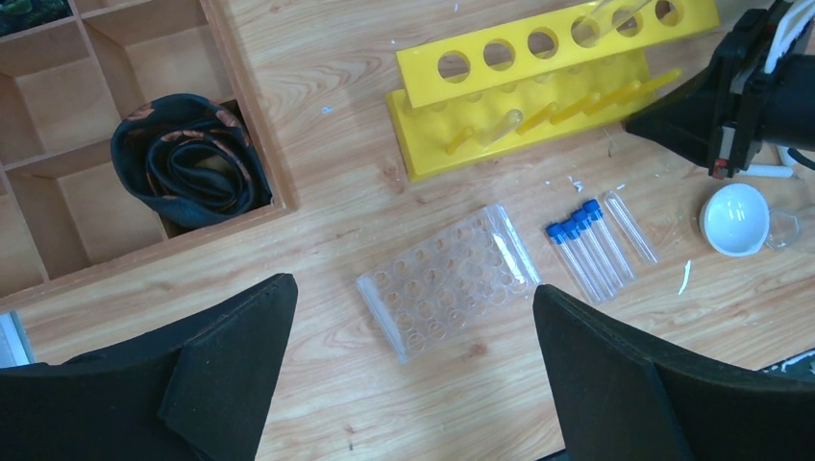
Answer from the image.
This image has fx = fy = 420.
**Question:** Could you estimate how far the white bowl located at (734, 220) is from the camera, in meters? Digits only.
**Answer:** 0.375

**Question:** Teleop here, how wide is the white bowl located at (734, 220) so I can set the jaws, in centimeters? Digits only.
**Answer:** 6.4

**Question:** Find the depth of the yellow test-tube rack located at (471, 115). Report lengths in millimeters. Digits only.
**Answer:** 350

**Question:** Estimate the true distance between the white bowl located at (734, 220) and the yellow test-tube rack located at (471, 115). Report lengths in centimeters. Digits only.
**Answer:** 26.1

